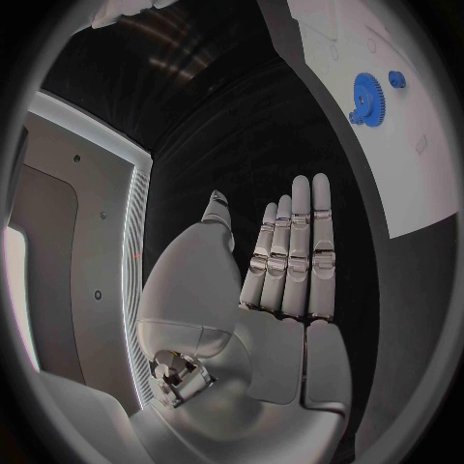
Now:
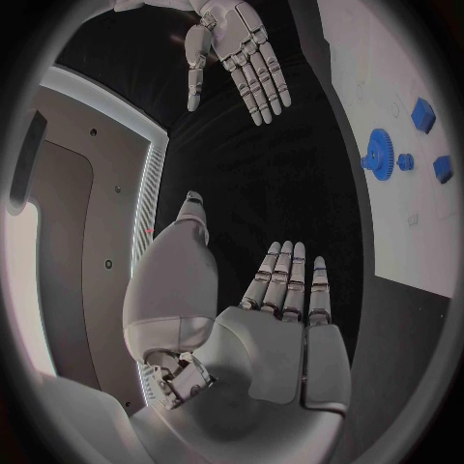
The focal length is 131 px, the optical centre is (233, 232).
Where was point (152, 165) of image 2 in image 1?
[137, 189]
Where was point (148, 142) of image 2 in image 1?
[132, 166]
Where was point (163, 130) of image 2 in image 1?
[147, 152]
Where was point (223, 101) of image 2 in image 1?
[203, 114]
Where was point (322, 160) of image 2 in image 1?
[306, 151]
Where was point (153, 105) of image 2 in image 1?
[135, 128]
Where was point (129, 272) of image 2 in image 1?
[119, 301]
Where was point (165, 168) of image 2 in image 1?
[150, 190]
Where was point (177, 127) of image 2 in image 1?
[160, 147]
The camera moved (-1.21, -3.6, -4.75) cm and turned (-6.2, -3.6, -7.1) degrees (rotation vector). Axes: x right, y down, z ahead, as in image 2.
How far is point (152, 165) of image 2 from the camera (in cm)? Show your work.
Match in image 1: (137, 189)
Lens distortion: too large to triangulate
Depth by eye ≈ 134.0 cm
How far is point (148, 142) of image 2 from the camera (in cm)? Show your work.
Match in image 1: (132, 166)
Lens distortion: too large to triangulate
Depth by eye ≈ 129.3 cm
